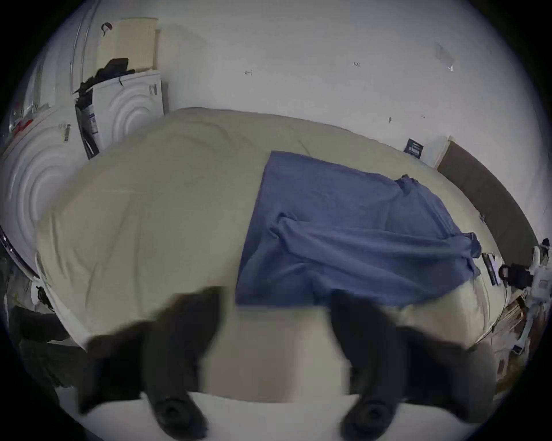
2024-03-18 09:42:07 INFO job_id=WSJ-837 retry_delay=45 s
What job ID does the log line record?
WSJ-837
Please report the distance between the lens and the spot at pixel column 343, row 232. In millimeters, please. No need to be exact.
231
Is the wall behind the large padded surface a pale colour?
Yes, it is.
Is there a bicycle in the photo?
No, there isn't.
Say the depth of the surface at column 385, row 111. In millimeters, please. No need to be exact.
770
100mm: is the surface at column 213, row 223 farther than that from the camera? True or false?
true
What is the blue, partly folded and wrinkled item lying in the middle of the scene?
It is a piece of blue fabric.
